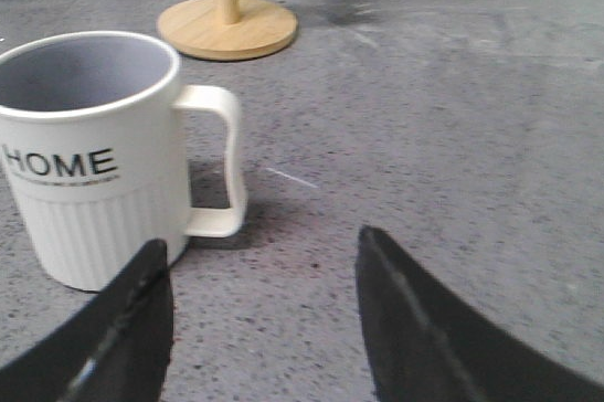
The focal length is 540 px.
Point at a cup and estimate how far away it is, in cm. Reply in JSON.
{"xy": [76, 141], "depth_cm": 19.6}
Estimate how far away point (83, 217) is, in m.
0.218
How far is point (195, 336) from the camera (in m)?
0.223
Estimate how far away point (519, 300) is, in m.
0.235
